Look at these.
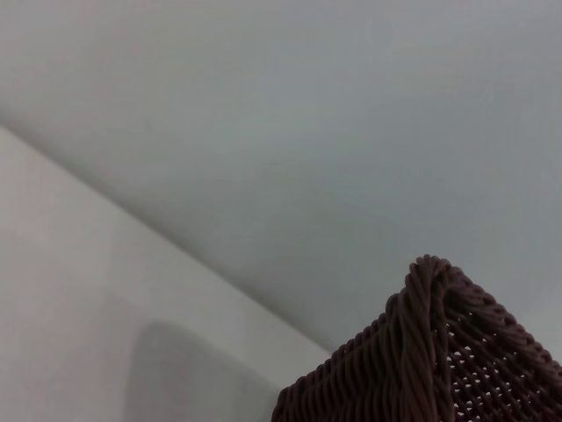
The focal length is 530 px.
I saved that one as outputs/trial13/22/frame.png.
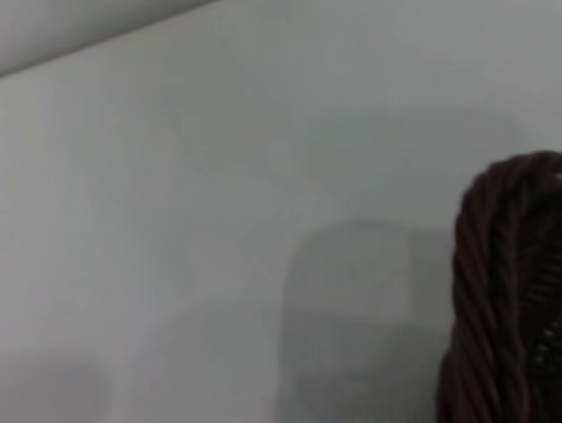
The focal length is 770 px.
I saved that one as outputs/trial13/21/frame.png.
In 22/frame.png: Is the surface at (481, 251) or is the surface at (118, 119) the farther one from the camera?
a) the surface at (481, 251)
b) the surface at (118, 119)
a) the surface at (481, 251)
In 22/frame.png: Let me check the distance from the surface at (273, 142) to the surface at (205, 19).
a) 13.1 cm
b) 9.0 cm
b) 9.0 cm
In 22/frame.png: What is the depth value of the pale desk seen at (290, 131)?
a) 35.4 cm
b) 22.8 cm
a) 35.4 cm
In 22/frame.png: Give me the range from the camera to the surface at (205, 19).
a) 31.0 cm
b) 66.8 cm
a) 31.0 cm
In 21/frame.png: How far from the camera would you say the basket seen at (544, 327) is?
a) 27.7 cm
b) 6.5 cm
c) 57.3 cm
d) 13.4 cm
a) 27.7 cm
